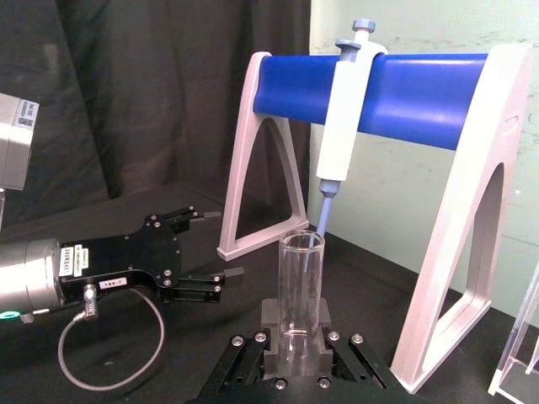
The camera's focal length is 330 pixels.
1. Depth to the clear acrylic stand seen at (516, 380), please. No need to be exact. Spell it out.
twenty-nine centimetres
